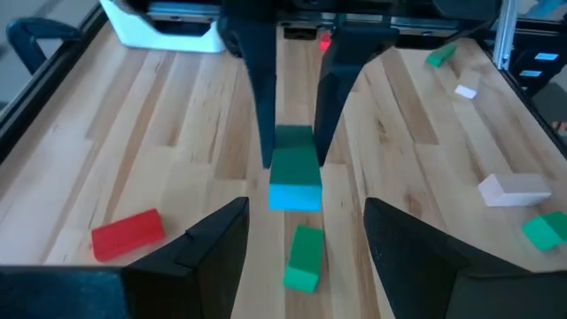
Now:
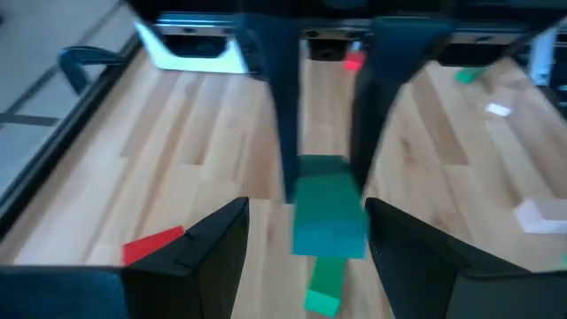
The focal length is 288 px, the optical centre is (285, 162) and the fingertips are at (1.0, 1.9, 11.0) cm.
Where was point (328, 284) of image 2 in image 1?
[307, 261]
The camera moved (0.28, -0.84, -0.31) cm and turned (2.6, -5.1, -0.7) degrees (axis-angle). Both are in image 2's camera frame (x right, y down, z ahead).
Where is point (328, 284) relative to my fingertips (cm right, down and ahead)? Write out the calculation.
Match in image 1: (307, 261)
Lens distortion: small
Corrected for the turn = (307, 261) rotated by (-2.6, 5.1, 0.7) degrees = (332, 277)
Shift in y = 277 - 284 = -7 px, too small to triangulate
Depth ≈ 26.4 cm
Right of the camera = (x - centre x) · depth / focal length = (328 - 285) · 26.4 / 288 = 3.9 cm
Down from the camera = (y - centre y) · depth / focal length = (284 - 162) · 26.4 / 288 = 11.2 cm
Offset = (right, down, depth) - fingertips = (3.9, 11.2, 26.4) - (1.0, 1.9, 11.0) = (2.9, 9.3, 15.4) cm
Would closing now pinch that exact spot? no
